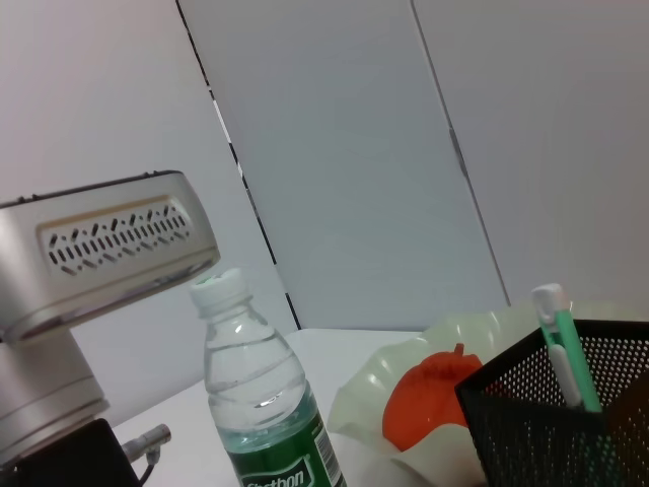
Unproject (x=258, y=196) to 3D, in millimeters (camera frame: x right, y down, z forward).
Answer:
(-105, -70, 882)

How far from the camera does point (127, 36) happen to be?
2.695 ft

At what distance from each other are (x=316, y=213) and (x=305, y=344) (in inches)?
7.10

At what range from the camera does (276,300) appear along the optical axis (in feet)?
2.992

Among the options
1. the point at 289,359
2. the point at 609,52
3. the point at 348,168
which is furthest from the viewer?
the point at 348,168

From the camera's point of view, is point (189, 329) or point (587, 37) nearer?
point (587, 37)

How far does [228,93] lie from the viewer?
0.845m

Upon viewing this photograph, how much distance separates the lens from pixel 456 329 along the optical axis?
1.699 feet

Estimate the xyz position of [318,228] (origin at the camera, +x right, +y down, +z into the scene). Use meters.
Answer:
(-0.016, -0.021, 0.797)

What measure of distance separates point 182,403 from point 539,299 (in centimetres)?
58.8

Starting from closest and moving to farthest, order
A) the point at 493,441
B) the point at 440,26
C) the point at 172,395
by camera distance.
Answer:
the point at 493,441, the point at 440,26, the point at 172,395

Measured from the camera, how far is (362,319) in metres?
0.797

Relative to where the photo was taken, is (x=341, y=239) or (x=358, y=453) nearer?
(x=358, y=453)

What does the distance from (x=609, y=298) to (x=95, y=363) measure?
23.78 inches

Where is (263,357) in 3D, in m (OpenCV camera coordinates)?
(-0.038, 0.063, 0.345)

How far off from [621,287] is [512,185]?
0.123 m

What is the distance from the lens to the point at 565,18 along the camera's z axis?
1.511 feet

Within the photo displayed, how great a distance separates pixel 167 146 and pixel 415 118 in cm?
38.6

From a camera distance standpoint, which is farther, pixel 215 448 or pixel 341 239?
pixel 341 239

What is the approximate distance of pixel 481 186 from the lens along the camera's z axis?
1.886 ft

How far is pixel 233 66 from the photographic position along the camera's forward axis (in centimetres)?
81.1

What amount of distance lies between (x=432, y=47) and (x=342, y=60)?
0.408ft

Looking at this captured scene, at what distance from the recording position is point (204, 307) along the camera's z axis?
34.4 cm
